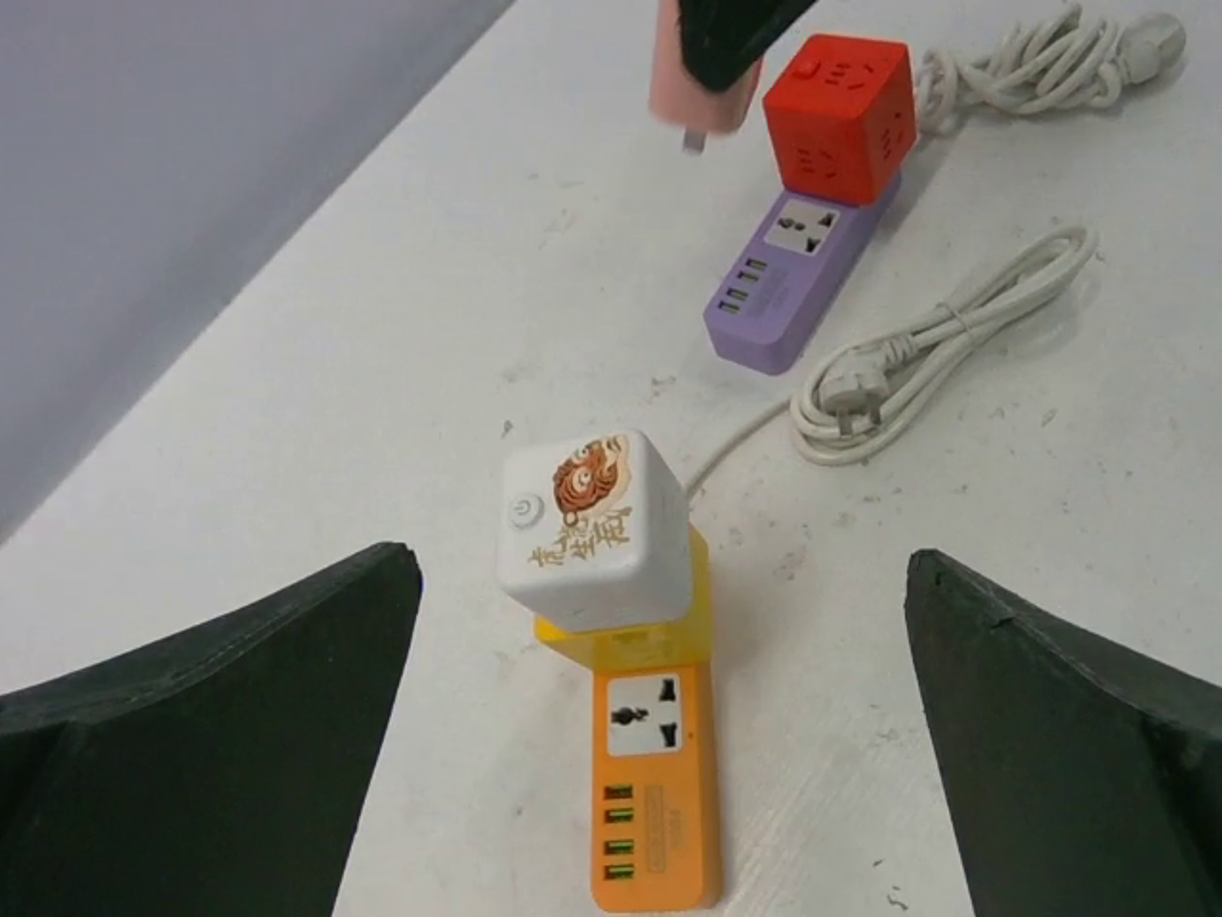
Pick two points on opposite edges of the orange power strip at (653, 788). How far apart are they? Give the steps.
Physical size ≈ 5.3 cm
Opposite edges: (594, 788), (716, 788)
Size in the image = 716 - 594 = 122 px
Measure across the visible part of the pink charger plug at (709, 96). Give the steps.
Physical size ≈ 2.7 cm
Opposite edges: (654, 54), (742, 122)
Size in the image = sqrt((742 - 654)^2 + (122 - 54)^2) = 111 px
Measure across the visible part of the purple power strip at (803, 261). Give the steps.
Physical size ≈ 5.6 cm
Opposite edges: (756, 232), (841, 285)
Size in the image = sqrt((841 - 756)^2 + (285 - 232)^2) = 100 px
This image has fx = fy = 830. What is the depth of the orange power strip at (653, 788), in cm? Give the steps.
Depth = focal length * physical size / size in the image = 830 * 5.3 / 122 = 36.1 cm
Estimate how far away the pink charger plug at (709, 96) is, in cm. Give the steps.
Depth = focal length * physical size / size in the image = 830 * 2.7 / 111 = 20.2 cm
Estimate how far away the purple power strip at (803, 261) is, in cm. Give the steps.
Depth = focal length * physical size / size in the image = 830 * 5.6 / 100 = 46.5 cm
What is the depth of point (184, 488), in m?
0.55
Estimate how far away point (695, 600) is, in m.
0.34
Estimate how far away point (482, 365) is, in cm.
52.2
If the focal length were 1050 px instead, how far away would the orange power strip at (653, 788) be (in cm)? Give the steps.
Depth = focal length * physical size / size in the image = 1050 * 5.3 / 122 = 45.6 cm
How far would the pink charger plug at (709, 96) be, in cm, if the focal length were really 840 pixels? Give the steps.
Depth = focal length * physical size / size in the image = 840 * 2.7 / 111 = 20.4 cm
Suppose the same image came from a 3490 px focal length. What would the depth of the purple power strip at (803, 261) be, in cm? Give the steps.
Depth = focal length * physical size / size in the image = 3490 * 5.6 / 100 = 195.4 cm
